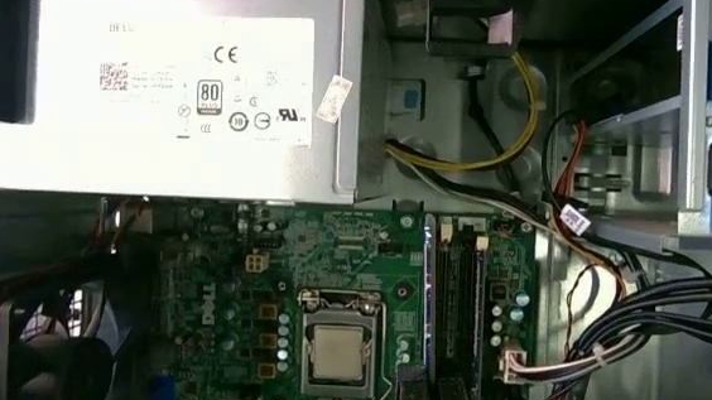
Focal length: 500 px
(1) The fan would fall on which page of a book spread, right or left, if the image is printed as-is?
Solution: Left.
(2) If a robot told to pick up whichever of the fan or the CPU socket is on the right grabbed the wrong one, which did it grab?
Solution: The fan.
